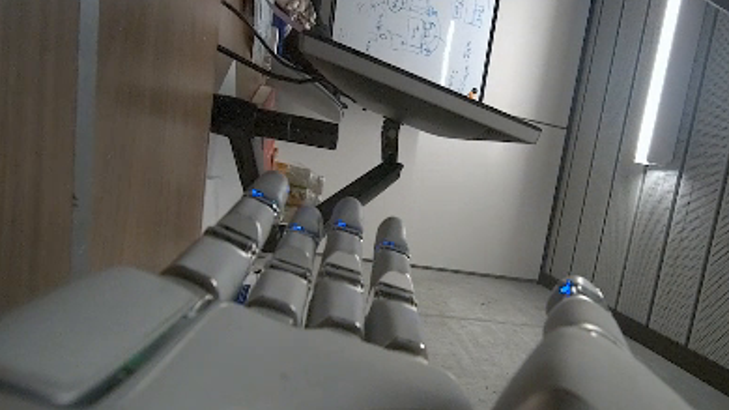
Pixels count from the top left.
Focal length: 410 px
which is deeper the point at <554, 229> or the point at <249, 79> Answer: The point at <554, 229>
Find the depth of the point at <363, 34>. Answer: 1.98 metres
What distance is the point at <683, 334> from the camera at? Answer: 1.43 metres
